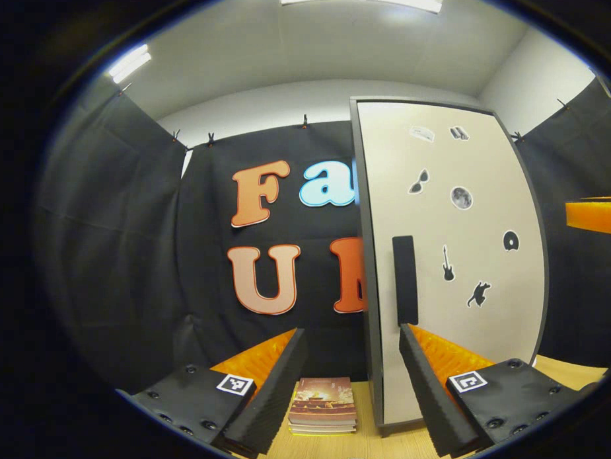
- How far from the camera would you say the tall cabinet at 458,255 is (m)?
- It's roughly 0.272 m from the lens.
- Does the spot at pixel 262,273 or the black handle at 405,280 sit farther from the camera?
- The spot at pixel 262,273 is further away.
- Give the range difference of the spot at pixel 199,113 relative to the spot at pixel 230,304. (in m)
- 1.084 m, approximately.
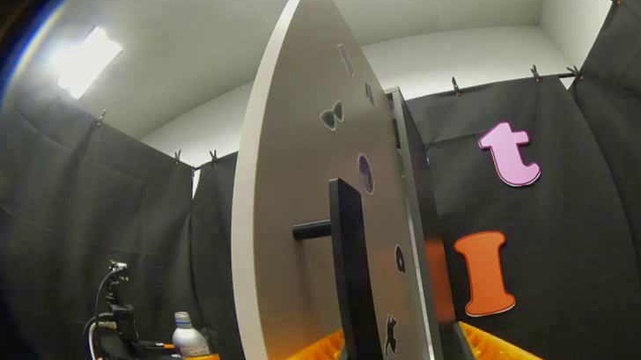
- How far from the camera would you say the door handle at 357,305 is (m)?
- It's roughly 0.123 m from the lens.
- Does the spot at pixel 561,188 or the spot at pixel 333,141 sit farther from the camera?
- The spot at pixel 561,188 is further away.
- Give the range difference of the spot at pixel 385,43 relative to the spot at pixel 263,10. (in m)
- 0.381 m, approximately.
